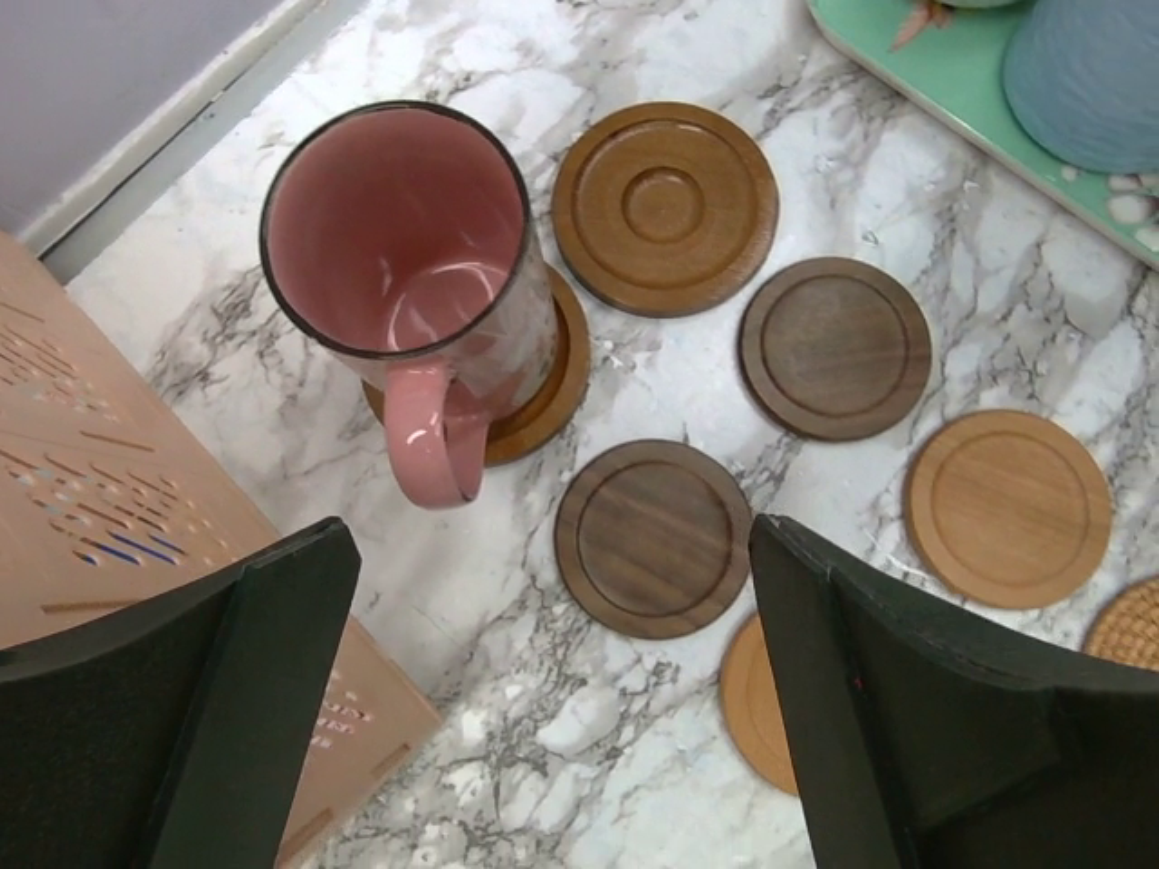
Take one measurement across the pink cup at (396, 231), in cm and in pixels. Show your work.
Real size ≈ 12.9 cm
Endpoints: (325, 124), (514, 410)
Size in pixels = √((514 - 325)² + (410 - 124)²) = 343 px
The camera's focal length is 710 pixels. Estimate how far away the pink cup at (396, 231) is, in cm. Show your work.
Distance from the camera = focal length × real size / size in pixels = 710 × 12.9 / 343 = 26.7 cm
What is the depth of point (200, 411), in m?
0.346
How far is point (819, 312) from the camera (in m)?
0.335
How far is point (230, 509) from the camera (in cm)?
31.0
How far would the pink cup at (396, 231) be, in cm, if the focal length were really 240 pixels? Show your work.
Distance from the camera = focal length × real size / size in pixels = 240 × 12.9 / 343 = 9.0 cm
